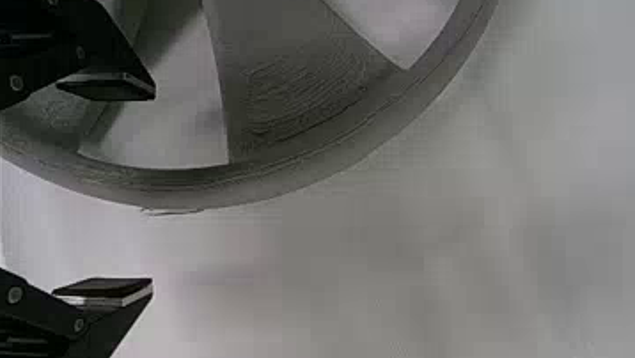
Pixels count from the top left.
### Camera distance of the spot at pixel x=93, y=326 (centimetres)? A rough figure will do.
~11 centimetres

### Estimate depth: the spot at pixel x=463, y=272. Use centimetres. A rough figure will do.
~18 centimetres

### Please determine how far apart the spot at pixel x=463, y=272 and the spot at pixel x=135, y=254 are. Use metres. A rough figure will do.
~0.16 metres

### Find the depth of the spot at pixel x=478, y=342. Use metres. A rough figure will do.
~0.18 metres

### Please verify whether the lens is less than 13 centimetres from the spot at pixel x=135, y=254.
no

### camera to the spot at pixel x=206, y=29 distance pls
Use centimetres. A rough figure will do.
~20 centimetres

